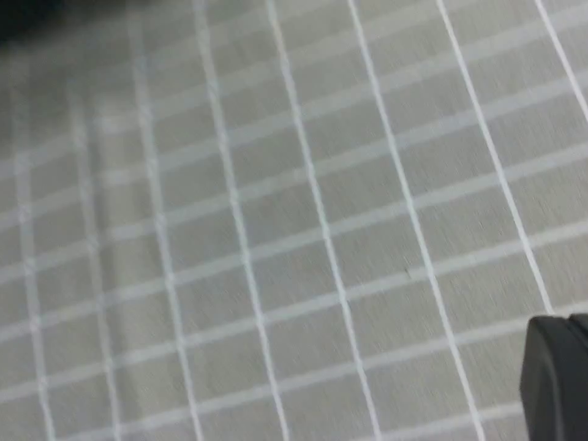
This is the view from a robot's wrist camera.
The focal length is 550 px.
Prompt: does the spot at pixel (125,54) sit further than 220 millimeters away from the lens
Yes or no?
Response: yes

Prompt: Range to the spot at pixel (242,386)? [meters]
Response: 0.324 meters

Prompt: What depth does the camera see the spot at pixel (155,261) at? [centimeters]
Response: 38.0 centimeters

